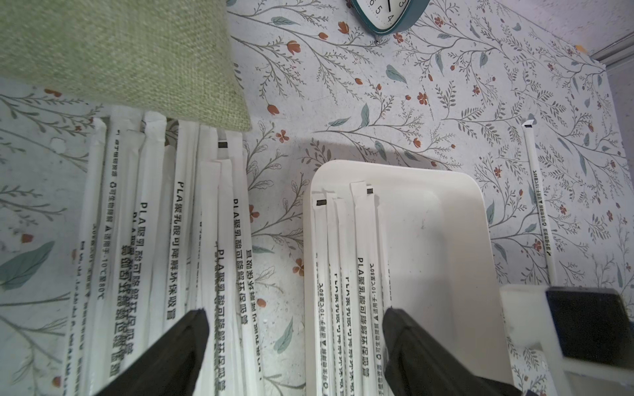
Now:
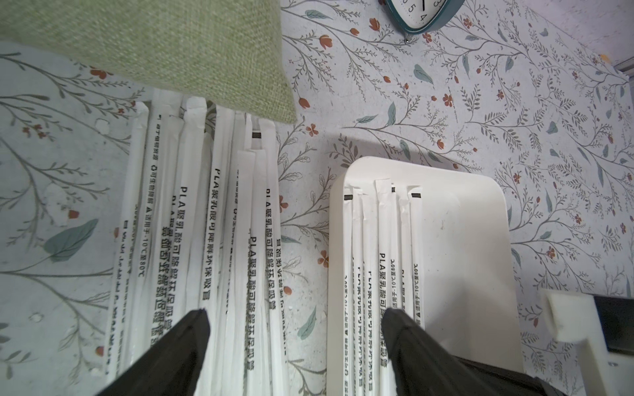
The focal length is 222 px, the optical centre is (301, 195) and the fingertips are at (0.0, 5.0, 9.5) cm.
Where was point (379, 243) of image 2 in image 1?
[356, 247]
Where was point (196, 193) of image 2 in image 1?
[157, 208]
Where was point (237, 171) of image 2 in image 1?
[202, 183]
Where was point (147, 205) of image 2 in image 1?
[106, 224]
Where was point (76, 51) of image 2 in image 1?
[5, 69]
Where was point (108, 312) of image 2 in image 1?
[65, 339]
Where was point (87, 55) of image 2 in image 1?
[18, 74]
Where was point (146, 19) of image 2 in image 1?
[72, 33]
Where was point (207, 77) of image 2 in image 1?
[148, 89]
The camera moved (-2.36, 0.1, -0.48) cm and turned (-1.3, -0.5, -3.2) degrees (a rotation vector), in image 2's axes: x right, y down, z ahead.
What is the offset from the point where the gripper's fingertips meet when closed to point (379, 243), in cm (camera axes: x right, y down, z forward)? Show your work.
Same point in image 1: (356, 247)
Lens distortion: small
Without the rotation = (356, 247) rotated by (1.3, 0.5, 3.2) degrees = (355, 245)
Shift in x = 355 - 379 = -24 px
Pixels from centre = 355 - 301 = 54 px
Depth = (focal length × move right - pixels from centre × move ahead) / shift = (222 × (-2.36) - 54 × (-0.48)) / (-24) = (-523.92 - (-25.92)) / (-24) = -498 / (-24) = 20.8 cm
Right of the camera ≈ 7.3 cm
Down from the camera ≈ 4.2 cm
From the fingertips = (right, down, depth) - fingertips = (7.3, 4.2, 20.8) - (0.0, 5.0, 9.5) = (7.3, -0.8, 11.3) cm
Between the fingers? no
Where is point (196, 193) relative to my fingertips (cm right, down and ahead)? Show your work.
Same point in image 1: (157, 208)
Lens distortion: small
Without the rotation = (157, 208) rotated by (1.3, 0.5, 3.2) degrees = (159, 195)
Shift in x = 159 - 196 = -37 px
Pixels from centre = 159 - 301 = -142 px
Depth = (focal length × move right - pixels from centre × move ahead) / shift = (222 × (-2.36) - (-142) × (-0.48)) / (-37) = (-523.92 - 68.16) / (-37) = -592.08 / (-37) = 16.0 cm
Right of the camera = (x - centre x) × depth / focal length = (196 - 301) × 16.0 / 222 = -7.6 cm
Down from the camera = (y - centre y) × depth / focal length = (193 - 195) × 16.0 / 222 = -0.1 cm
From the fingertips = (right, down, depth) - fingertips = (-7.6, -0.1, 16.0) - (0.0, 5.0, 9.5) = (-7.6, -5.1, 6.5) cm
Between the fingers? no
